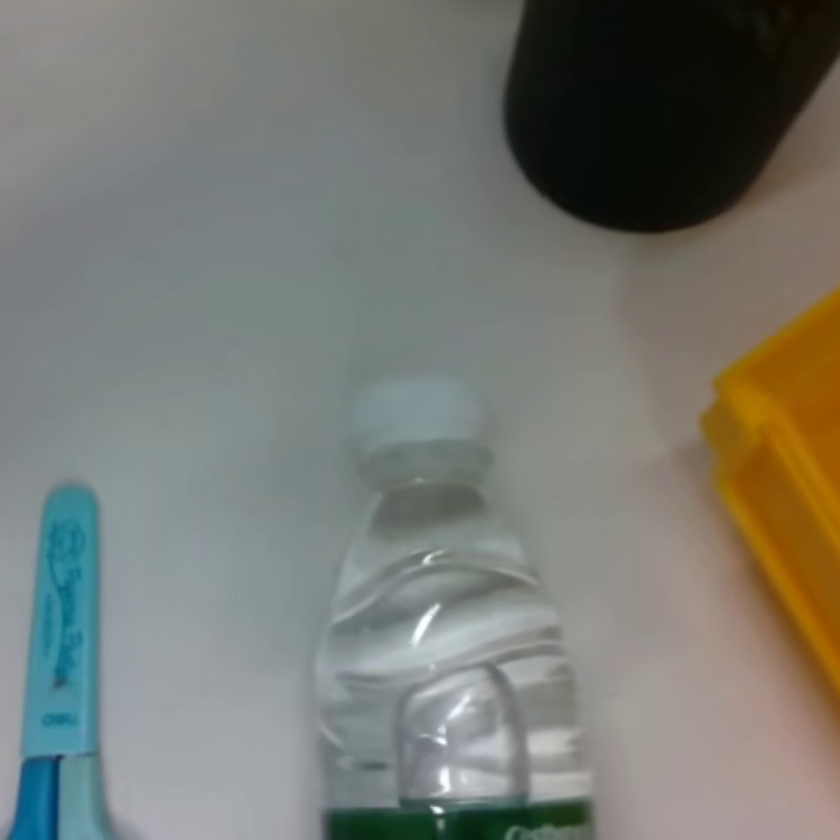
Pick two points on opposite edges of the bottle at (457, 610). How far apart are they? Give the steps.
Actual size ≈ 5.3 cm
Edges: (329, 620), (549, 604)
Apparent size = √((549 - 329)² + (620 - 604)²) = 221 px
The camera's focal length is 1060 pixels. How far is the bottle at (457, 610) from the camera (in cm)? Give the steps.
Distance from the camera = focal length × actual size / apparent size = 1060 × 5.3 / 221 = 25.4 cm
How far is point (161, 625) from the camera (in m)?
0.274
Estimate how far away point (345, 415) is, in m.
0.291
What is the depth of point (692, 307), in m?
0.299
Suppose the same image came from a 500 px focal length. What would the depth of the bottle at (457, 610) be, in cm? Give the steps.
Distance from the camera = focal length × actual size / apparent size = 500 × 5.3 / 221 = 12.0 cm
